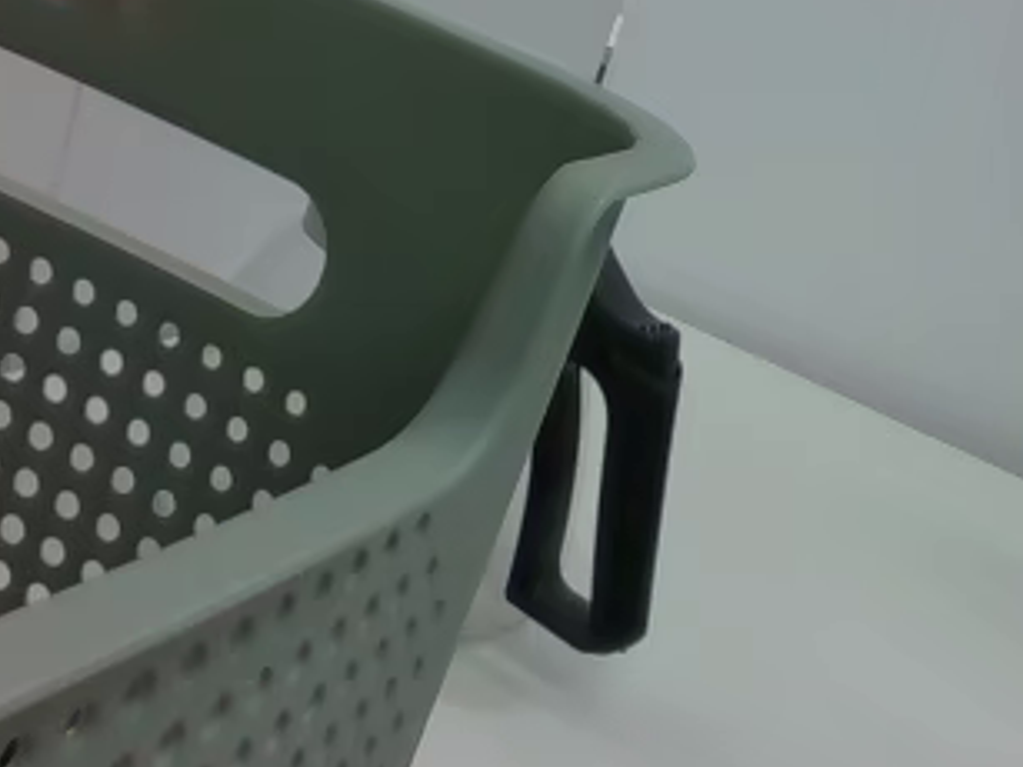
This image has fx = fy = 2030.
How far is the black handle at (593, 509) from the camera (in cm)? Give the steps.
True size ~ 10.2 cm
Opposite edges: (571, 646), (630, 288)
Size in the image = sqrt((630 - 571)**2 + (646 - 288)**2) = 363 px
Depth = focal length * true size / size in the image = 2030 * 10.2 / 363 = 57.0 cm
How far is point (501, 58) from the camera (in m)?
0.344
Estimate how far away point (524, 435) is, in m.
0.302
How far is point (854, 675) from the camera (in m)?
0.646
